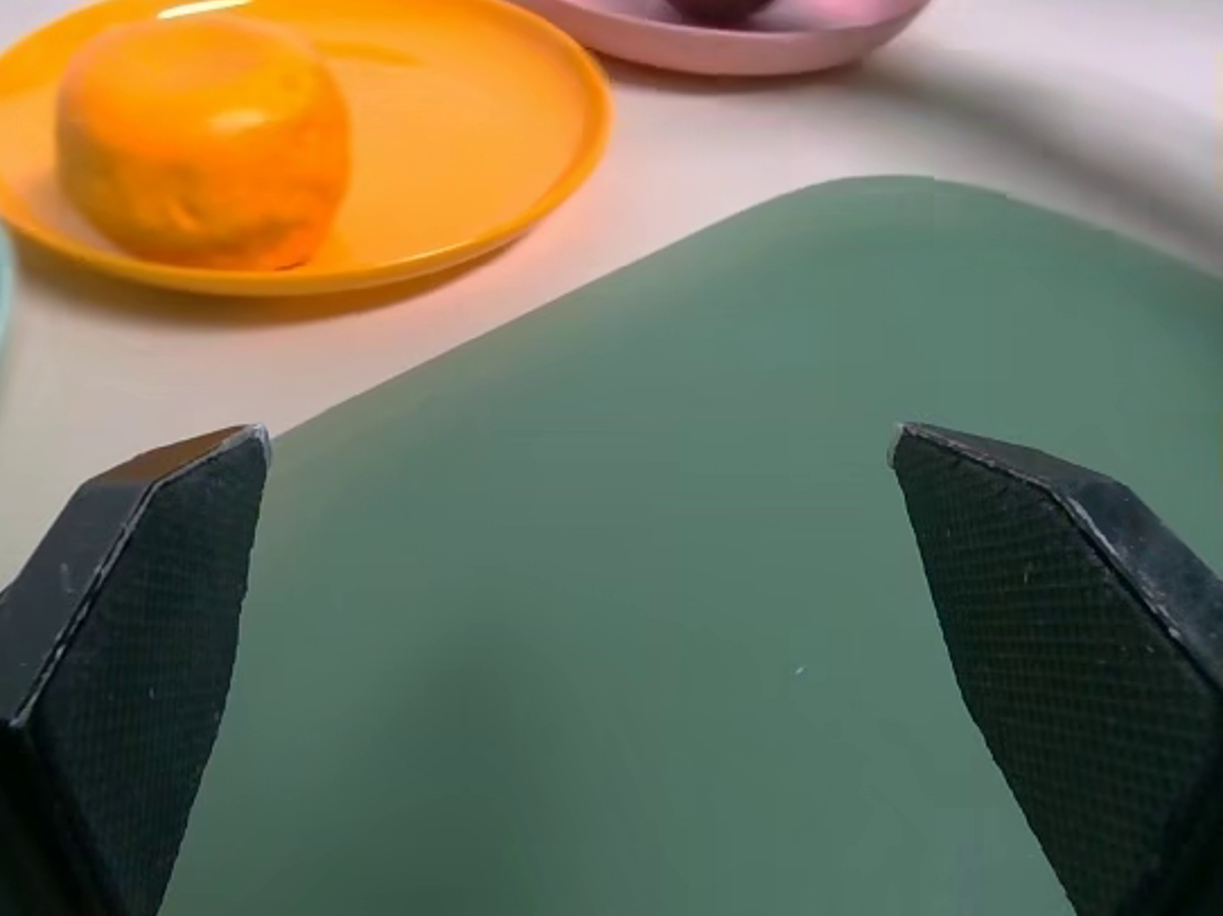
width of the orange fruit at <199, 136>?
Options: 0.071 meters | 0.102 meters | 0.050 meters
0.071 meters
In this picture, how far from the camera is the orange fruit at <199, 136>?
Options: 0.208 meters | 0.394 meters
0.208 meters
